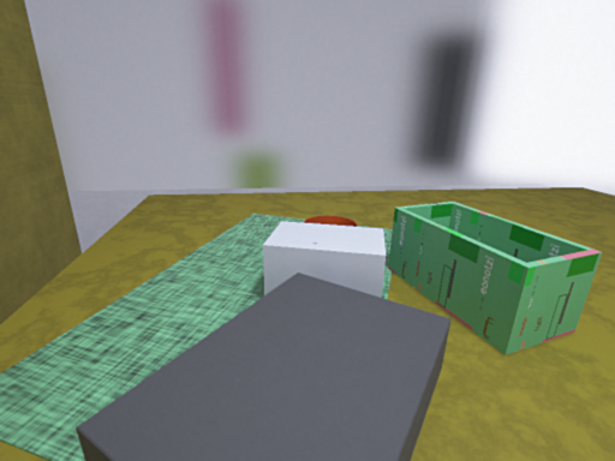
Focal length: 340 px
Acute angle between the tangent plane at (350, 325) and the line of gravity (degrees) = 90
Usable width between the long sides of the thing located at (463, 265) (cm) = 8.0
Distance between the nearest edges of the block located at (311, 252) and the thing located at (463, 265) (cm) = 3.3
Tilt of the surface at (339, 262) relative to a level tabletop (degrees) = 90
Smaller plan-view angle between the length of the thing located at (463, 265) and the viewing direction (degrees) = 22
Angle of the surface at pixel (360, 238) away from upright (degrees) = 90
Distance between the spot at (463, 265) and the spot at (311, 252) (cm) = 15.0
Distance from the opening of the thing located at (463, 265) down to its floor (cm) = 7.9
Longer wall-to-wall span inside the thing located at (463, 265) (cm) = 16.8
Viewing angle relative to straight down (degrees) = 70
